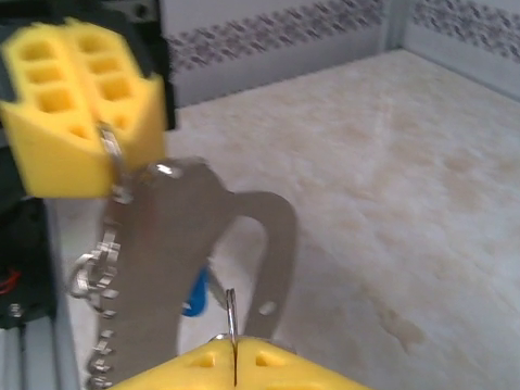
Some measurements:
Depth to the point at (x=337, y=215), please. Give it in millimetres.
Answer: ~506 mm
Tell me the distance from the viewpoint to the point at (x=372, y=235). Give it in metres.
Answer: ~0.480 m
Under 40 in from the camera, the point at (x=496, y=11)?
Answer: yes
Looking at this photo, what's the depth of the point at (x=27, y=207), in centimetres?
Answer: ~42.1 cm
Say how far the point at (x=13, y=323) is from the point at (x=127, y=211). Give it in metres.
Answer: ~0.358 m
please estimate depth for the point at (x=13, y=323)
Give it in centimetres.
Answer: ~39.9 cm
